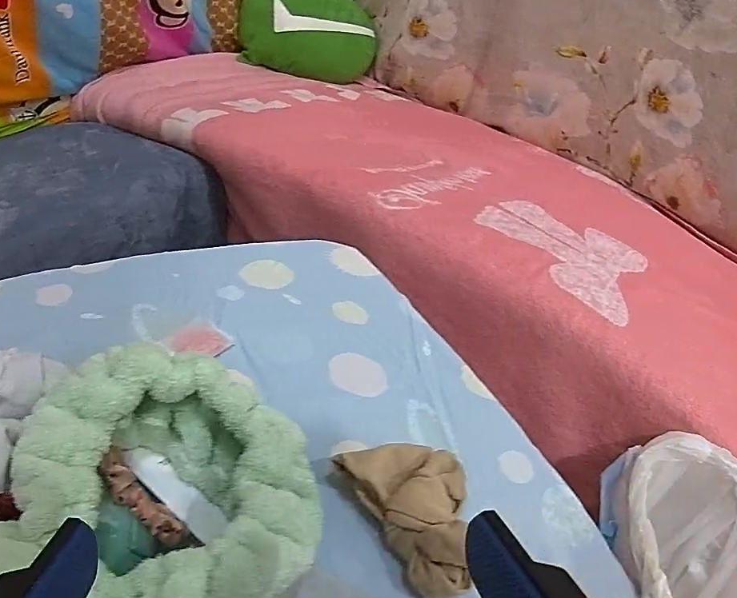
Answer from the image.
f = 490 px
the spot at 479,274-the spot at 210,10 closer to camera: The spot at 479,274.
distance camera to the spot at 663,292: 588 mm.
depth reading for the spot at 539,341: 486 mm.
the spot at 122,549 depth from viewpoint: 193 mm.
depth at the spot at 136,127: 762 mm.
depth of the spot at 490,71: 1053 mm.
